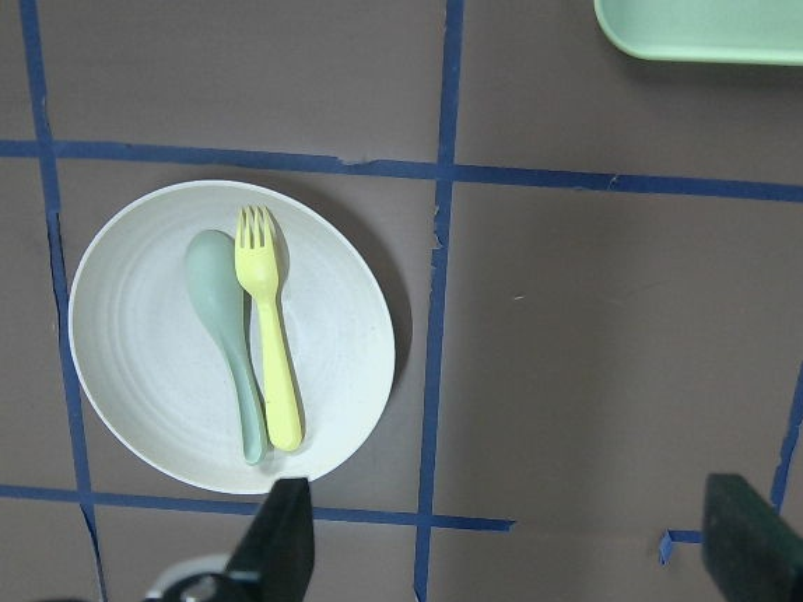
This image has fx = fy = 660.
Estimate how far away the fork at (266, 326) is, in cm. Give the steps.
True size ≈ 15.5 cm
Endpoints: (251, 205), (282, 451)
Size in the image = √((282 − 251)² + (451 − 205)²) = 248 px
Distance = focal length × true size / size in the image = 660 × 15.5 / 248 = 41.2 cm
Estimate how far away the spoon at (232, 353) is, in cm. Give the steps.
True size ≈ 14.7 cm
Endpoints: (201, 231), (260, 460)
Size in the image = √((260 − 201)² + (460 − 231)²) = 236 px
Distance = focal length × true size / size in the image = 660 × 14.7 / 236 = 41.1 cm
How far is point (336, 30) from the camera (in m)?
0.36
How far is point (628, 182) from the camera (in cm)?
38.5
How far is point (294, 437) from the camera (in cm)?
41.9
